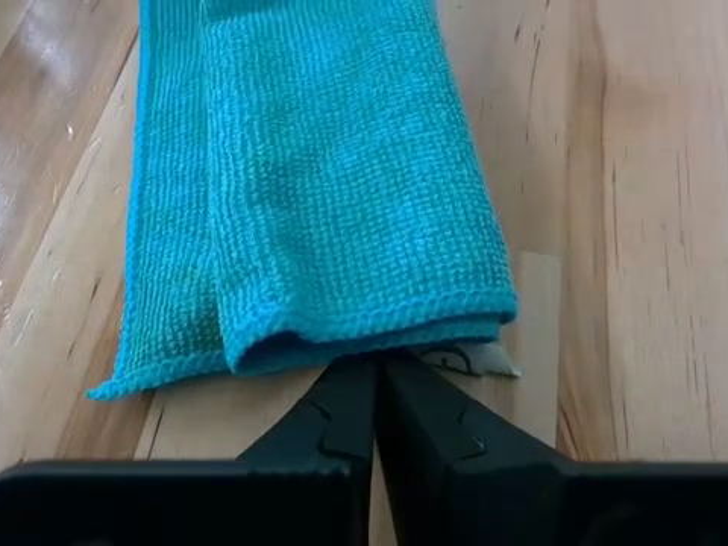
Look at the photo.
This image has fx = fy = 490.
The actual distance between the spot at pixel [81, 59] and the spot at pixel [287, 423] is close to 13.5 cm.
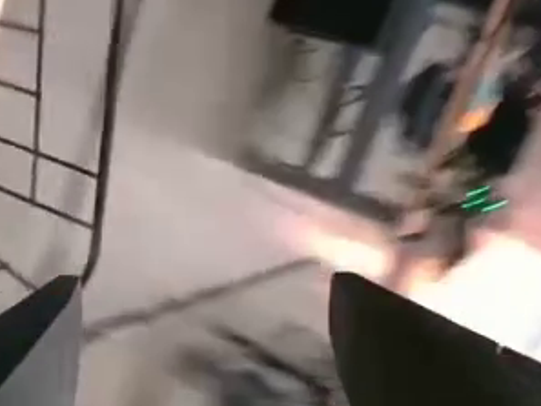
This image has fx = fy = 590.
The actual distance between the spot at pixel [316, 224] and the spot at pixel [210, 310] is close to 62.8 cm.
